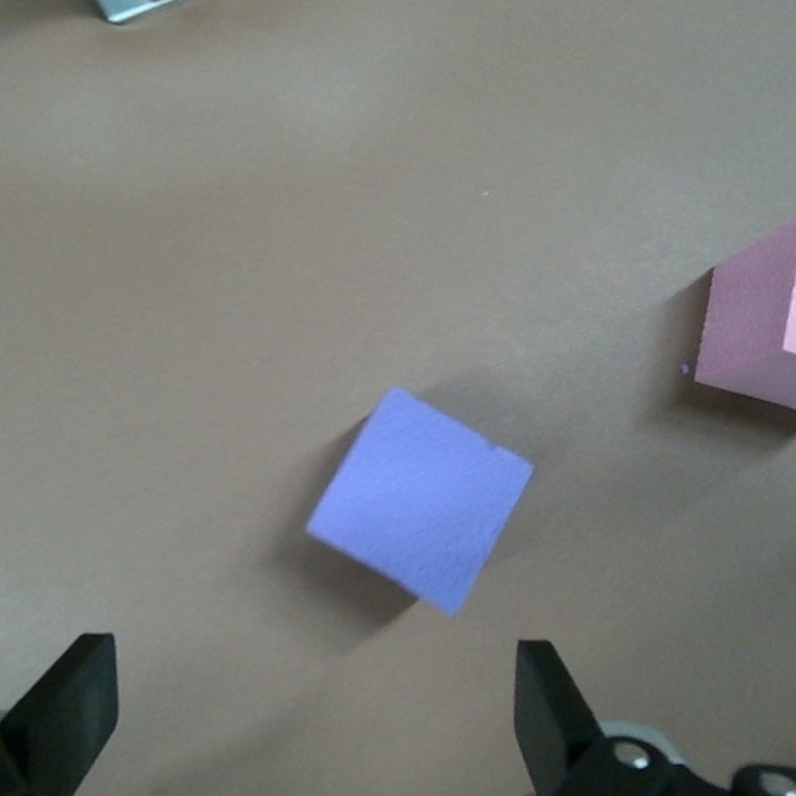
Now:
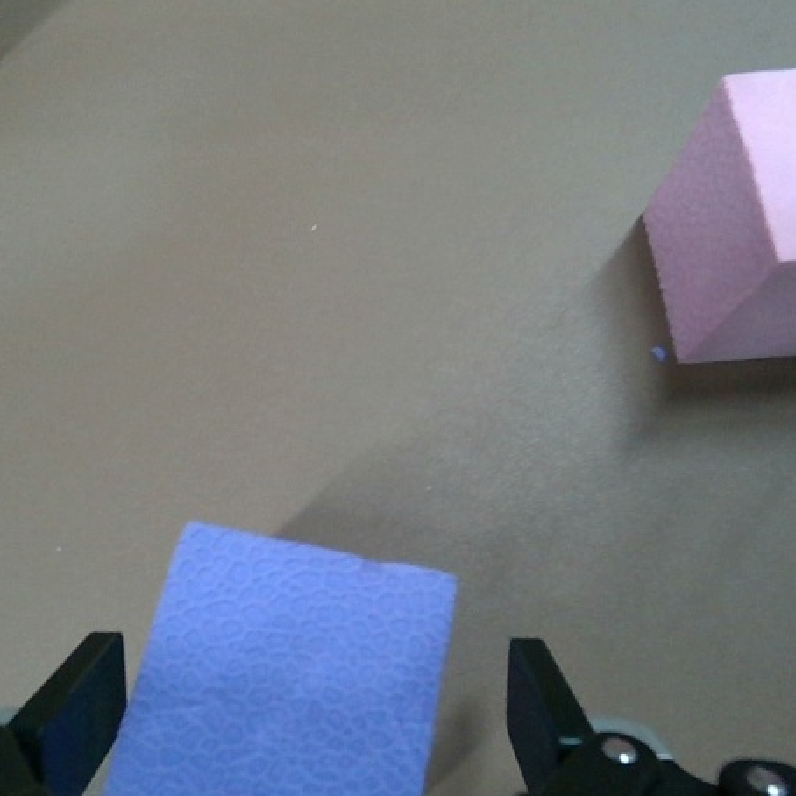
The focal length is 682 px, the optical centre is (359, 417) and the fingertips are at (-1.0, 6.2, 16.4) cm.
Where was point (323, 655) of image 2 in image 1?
[450, 485]
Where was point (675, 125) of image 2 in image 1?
[765, 206]
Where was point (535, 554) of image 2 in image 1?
[558, 470]
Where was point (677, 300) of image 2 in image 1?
[711, 339]
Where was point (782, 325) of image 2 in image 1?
[769, 382]
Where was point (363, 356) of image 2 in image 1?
[491, 301]
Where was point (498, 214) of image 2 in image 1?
[616, 229]
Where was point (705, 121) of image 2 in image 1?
[782, 233]
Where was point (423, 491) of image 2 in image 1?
[503, 407]
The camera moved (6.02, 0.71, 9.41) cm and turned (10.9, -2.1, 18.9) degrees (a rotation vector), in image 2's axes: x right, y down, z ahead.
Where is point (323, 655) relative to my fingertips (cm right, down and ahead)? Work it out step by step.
Match in image 1: (450, 485)
Lens distortion: small
With the camera's turn undone = (450, 485) rotated by (-10.9, 2.1, -18.9) degrees = (518, 579)
Shift in x = 518 − 323 = 195 px
Pixels from centre = 518 − 359 = 159 px
Depth = (focal length × move right − pixels from centre × move ahead) ÷ shift = (682 × 6.02 − 159 × 9.41) ÷ 195 = (4105.64 − 1496.19) ÷ 195 = 2609.45 ÷ 195 = 13.4 cm
Right of the camera = (x − centre x) × depth ÷ focal length = (323 − 359) × 13.4 ÷ 682 = -0.7 cm
Down from the camera = (y − centre y) × depth ÷ focal length = (655 − 417) × 13.4 ÷ 682 = 4.7 cm
From the fingertips = (right, down, depth) − fingertips = (-0.7, 4.7, 13.4) − (-1.0, 6.2, 16.4) = (0.3, -1.5, -3.0) cm
Between the fingers? maybe
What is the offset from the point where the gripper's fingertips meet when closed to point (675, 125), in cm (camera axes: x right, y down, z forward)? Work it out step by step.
Match in image 1: (765, 206)
Lens distortion: small
With the camera's turn undone = (765, 206) rotated by (-10.9, 2.1, -18.9) degrees = (708, 219)
Shift in y = 219 − 125 = 94 px
Pixels from centre = 219 − 417 = -198 px
Depth = (focal length × move down − pixels from centre × move ahead) ÷ shift = (682 × 0.71 − (-198) × 9.41) ÷ 94 = (484.22 − (-1863.18)) ÷ 94 = 2347.4 ÷ 94 = 25.0 cm
Right of the camera ≈ 11.7 cm
Down from the camera ≈ -10.8 cm
From the fingertips = (right, down, depth) − fingertips = (11.7, -10.8, 25.0) − (-1.0, 6.2, 16.4) = (12.7, -17.0, 8.6) cm
Between the fingers? no
